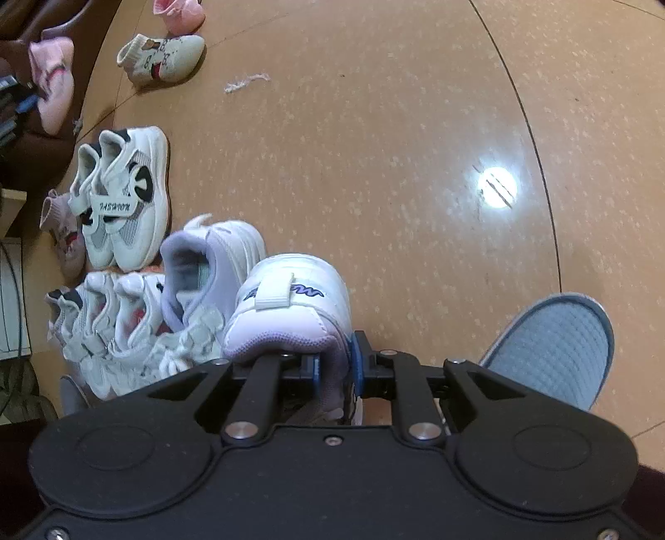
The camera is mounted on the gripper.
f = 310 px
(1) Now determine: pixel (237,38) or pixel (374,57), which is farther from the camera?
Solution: My answer is pixel (237,38).
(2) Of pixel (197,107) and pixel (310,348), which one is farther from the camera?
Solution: My answer is pixel (197,107).
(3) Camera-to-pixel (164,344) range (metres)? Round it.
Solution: Around 0.19 meters.
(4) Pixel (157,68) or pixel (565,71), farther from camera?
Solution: Pixel (157,68) is more distant.
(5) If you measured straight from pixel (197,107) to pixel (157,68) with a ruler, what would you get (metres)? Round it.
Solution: The distance is about 0.08 meters.
